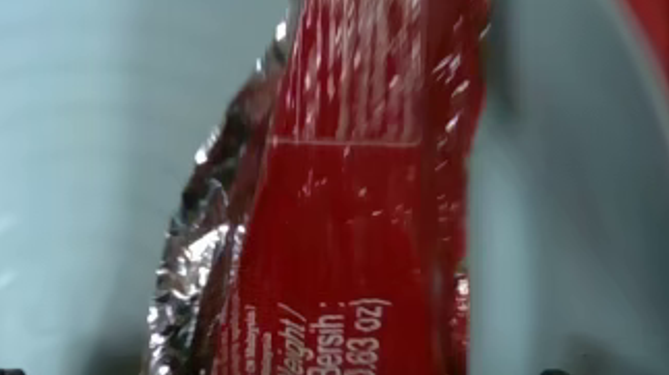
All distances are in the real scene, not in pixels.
| range the spot at (x=187, y=117) to the spot at (x=156, y=67) | 0.4in |
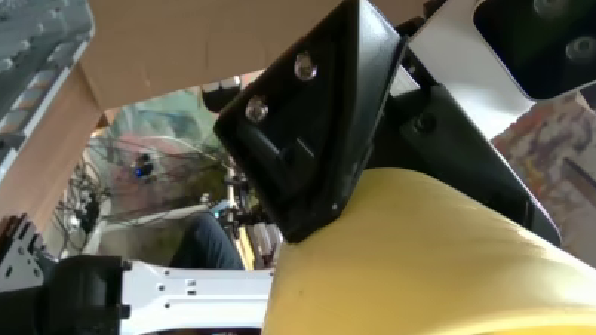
| range the spot at (x=497, y=188) to the spot at (x=414, y=276) | 4.7in |
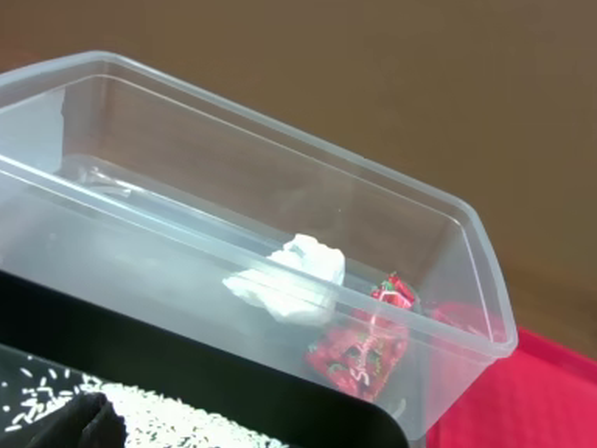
| range the spot at (x=496, y=147) to the spot at (x=246, y=38) | 12.0in |
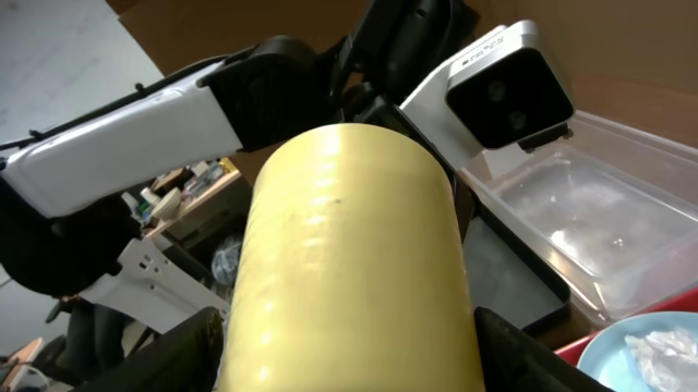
| range the spot at (x=586, y=187) to the spot at (x=548, y=269) | 7.3in |
